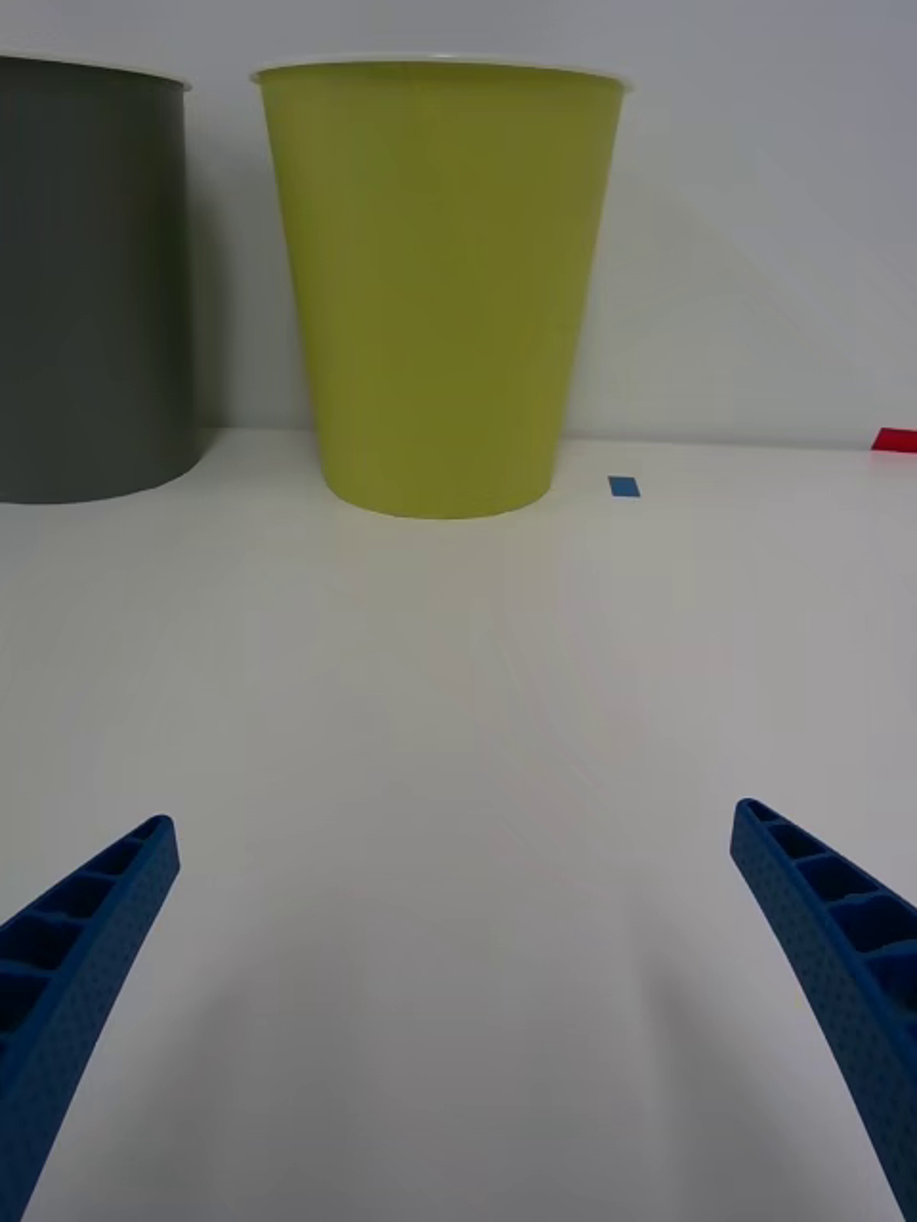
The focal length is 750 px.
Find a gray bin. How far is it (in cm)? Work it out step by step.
Location: (86, 289)
Edge pixels: (104, 69), (104, 497)
Span in pixels = 497 − 69 = 428 px
Physical span ≈ 22.9 cm
Depth = focal length × physical span ÷ span in pixels = 750 × 22.9 ÷ 428 = 40.1 cm
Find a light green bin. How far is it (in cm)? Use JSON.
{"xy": [446, 289], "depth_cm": 38.4}
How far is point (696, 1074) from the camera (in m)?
0.178
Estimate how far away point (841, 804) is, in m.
0.257
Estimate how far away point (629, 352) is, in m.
0.572
